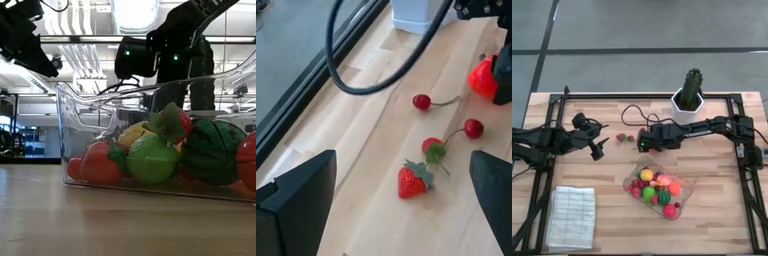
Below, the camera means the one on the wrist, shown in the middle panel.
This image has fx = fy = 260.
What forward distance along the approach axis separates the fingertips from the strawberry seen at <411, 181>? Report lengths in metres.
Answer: 0.137 metres.
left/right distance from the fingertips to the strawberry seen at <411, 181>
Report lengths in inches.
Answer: Right 0.9 inches.
